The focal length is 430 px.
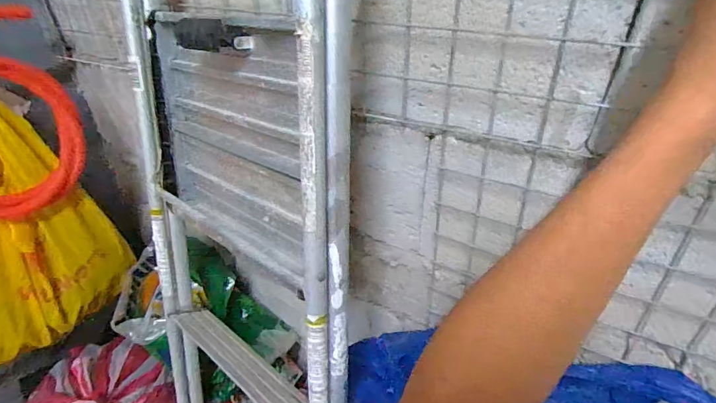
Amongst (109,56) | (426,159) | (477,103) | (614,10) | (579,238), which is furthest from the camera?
(109,56)

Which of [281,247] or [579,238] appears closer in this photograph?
[579,238]

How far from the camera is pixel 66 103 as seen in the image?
2.509 ft

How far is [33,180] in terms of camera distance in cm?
73.4

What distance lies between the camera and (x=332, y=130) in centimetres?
38.2

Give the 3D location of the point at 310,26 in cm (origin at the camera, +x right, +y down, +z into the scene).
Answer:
(-3.7, -13.3, 33.4)

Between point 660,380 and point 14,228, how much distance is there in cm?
98.5

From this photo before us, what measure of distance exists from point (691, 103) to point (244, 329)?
86.6 cm

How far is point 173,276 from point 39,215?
10.71 inches

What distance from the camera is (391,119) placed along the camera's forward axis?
56.7cm

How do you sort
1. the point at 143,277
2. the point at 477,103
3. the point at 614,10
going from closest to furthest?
the point at 614,10, the point at 477,103, the point at 143,277

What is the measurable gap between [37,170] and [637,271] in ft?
3.064

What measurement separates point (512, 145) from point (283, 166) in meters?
0.268

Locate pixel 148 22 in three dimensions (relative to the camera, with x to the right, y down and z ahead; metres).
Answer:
(-0.270, -0.229, 0.553)

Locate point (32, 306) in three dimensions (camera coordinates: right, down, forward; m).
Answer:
(-0.585, 0.189, 0.731)

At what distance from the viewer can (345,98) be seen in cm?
38.2

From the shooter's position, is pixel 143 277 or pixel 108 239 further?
pixel 143 277

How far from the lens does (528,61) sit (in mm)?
459

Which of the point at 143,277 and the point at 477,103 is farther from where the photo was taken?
the point at 143,277

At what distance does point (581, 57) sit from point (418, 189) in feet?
0.840

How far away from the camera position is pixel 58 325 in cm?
77.9

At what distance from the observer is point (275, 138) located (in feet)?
1.541

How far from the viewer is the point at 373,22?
1.684 feet
